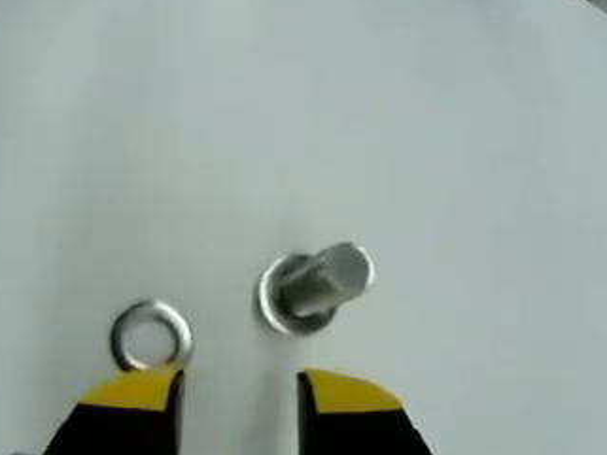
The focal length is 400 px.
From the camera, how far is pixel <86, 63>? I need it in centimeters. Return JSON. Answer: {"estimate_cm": 19.1}
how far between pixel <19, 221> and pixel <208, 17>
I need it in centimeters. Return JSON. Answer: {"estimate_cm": 16.9}
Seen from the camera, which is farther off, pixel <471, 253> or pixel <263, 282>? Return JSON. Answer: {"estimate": "pixel <471, 253>"}
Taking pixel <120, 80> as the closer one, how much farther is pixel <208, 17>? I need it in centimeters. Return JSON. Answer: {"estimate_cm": 3.1}
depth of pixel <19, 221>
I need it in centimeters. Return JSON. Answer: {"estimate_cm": 15.5}
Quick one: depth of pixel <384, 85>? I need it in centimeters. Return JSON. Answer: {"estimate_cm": 24.5}
